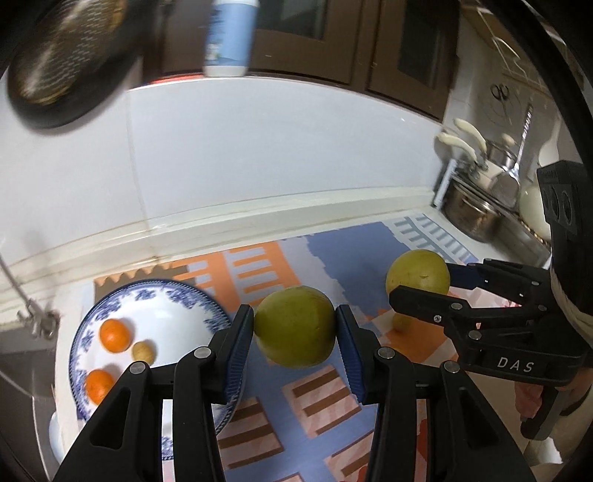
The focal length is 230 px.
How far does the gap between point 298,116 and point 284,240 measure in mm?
193

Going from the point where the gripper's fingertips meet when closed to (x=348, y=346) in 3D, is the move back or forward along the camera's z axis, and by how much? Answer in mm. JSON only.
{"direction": "back", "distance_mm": 46}

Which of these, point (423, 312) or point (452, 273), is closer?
point (423, 312)

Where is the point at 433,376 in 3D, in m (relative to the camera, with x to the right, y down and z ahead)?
(0.051, 0.045, 0.062)

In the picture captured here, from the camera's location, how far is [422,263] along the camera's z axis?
13.8 cm

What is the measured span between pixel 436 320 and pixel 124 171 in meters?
0.35

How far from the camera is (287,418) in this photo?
0.559 ft

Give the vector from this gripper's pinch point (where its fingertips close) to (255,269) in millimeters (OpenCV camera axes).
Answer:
(-53, -10, 181)

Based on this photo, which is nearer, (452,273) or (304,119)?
(452,273)

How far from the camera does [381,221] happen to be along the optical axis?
0.46m

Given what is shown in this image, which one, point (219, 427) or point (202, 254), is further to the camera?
point (202, 254)

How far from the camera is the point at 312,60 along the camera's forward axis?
0.28 m

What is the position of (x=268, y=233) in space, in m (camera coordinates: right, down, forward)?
(-0.041, -0.031, 0.376)

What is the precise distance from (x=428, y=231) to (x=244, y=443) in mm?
526

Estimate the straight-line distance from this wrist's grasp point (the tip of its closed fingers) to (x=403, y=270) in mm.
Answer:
81

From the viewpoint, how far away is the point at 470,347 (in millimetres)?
76

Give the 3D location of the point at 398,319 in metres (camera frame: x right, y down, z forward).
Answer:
(0.129, 0.083, 0.251)

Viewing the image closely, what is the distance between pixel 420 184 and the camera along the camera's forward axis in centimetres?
53.1

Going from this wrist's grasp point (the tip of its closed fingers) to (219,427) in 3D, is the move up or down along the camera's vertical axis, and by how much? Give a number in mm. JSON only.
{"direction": "down", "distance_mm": 115}

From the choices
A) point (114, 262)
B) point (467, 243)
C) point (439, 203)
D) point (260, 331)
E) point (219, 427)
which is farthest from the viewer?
point (439, 203)

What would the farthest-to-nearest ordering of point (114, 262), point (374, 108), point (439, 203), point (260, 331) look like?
point (439, 203)
point (374, 108)
point (114, 262)
point (260, 331)

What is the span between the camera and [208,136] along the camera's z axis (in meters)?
0.25

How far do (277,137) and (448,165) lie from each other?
0.56 m

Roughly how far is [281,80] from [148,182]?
22.0 cm

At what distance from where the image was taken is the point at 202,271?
0.963 feet

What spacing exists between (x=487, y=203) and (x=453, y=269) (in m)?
0.47

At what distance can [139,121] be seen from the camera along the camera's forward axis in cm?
18.9
